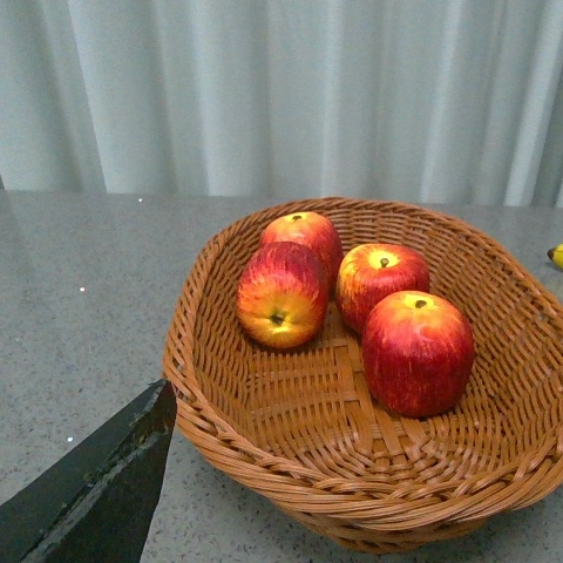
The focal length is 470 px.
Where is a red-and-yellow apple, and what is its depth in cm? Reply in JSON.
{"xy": [418, 339], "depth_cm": 25.9}
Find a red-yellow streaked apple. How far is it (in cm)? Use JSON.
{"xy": [282, 293], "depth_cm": 31.0}
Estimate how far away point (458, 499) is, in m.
0.173
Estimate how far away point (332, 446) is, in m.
0.263
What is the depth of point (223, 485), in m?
0.254
